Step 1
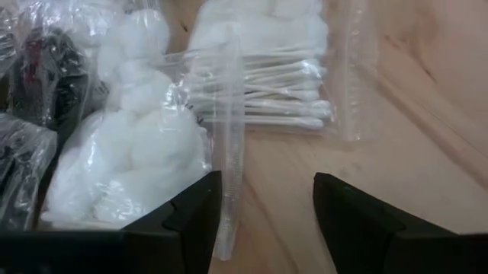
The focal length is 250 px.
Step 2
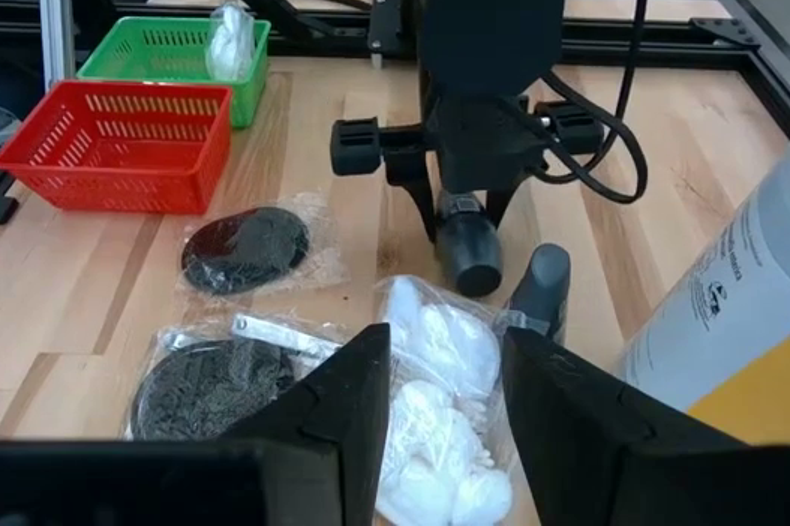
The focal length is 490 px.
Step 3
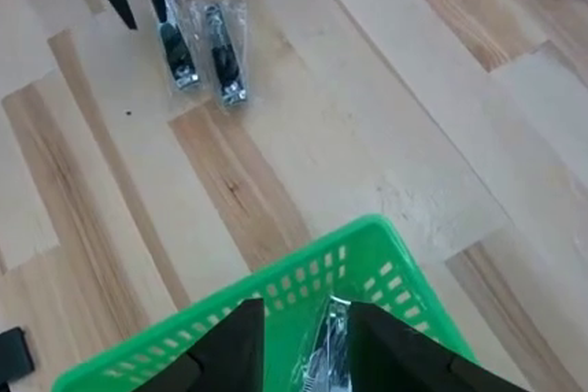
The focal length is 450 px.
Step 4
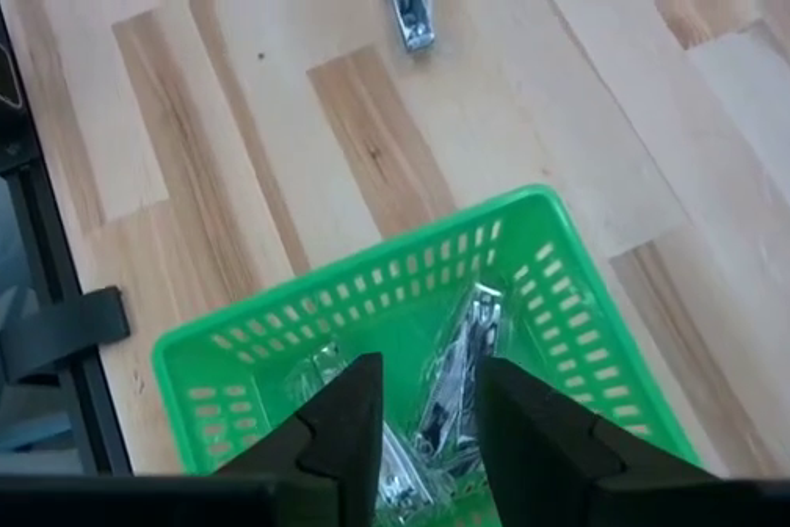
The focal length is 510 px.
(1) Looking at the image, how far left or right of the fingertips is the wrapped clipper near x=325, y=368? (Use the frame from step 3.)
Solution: Probably 0.7 inches right.
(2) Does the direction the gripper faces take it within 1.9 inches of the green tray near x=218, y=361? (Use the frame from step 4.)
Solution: no
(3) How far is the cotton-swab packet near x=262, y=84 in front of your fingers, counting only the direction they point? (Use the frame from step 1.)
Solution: About 1.2 inches.
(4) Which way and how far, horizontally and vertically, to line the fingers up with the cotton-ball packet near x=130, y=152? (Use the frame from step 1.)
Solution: Translate 2.4 inches left and 0.4 inches up.
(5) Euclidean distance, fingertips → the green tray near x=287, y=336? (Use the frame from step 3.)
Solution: roughly 4.7 inches
